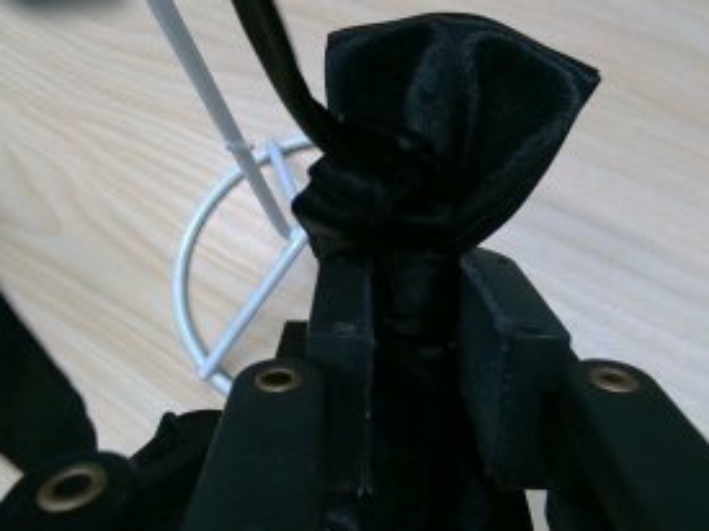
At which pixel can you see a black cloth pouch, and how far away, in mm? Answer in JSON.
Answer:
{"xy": [442, 114], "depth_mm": 93}

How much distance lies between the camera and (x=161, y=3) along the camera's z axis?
0.13m

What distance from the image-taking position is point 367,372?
7.6 cm

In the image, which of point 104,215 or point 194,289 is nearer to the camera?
point 194,289

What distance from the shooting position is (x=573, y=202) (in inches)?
9.59

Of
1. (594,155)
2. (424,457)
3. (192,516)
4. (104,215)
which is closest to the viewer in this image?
(192,516)

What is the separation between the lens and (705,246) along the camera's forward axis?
227mm

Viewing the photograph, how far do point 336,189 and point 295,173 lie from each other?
17.9 cm

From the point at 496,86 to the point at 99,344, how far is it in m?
0.22

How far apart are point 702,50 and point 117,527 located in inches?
12.31

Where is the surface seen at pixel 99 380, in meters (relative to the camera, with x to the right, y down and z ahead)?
(-0.111, 0.050, 0.245)

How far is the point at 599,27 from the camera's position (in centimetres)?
28.0

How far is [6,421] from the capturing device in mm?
242

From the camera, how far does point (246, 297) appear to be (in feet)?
0.81

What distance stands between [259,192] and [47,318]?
5.30 inches

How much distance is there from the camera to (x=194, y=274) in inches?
10.14

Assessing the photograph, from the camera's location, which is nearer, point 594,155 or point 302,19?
point 594,155

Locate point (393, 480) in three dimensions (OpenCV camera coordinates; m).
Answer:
(0.006, 0.034, 0.089)
